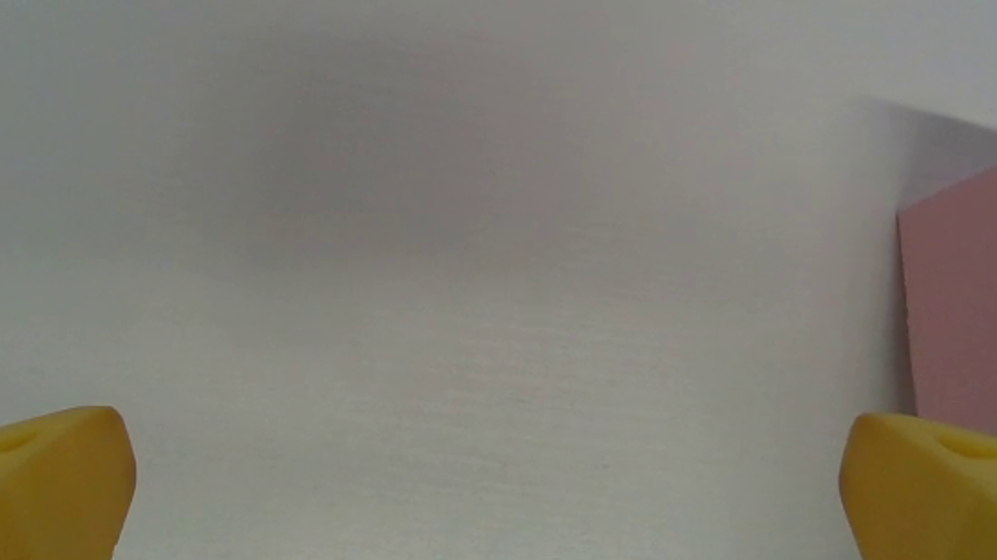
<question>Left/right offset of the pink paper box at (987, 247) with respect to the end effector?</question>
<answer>13.2 cm right.</answer>
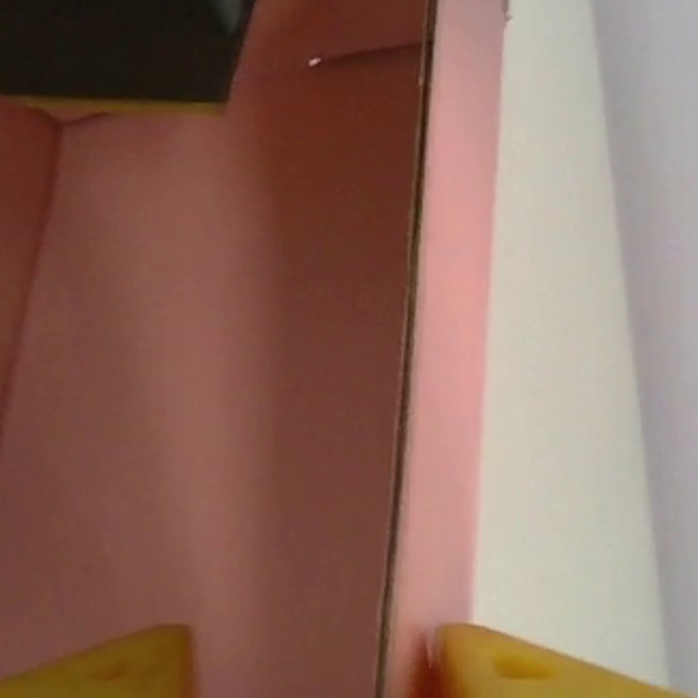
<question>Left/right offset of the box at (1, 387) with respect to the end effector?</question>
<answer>6.1 cm left.</answer>
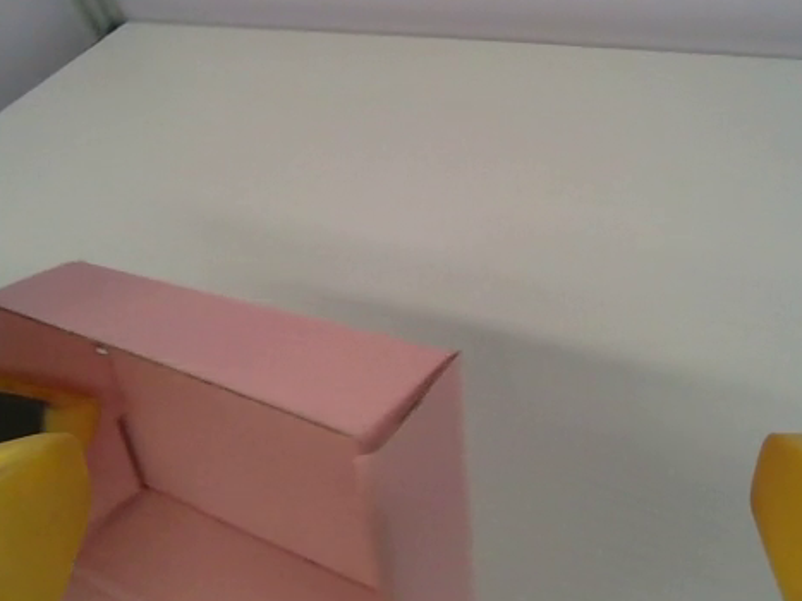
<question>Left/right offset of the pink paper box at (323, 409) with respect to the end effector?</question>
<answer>2.3 cm left.</answer>
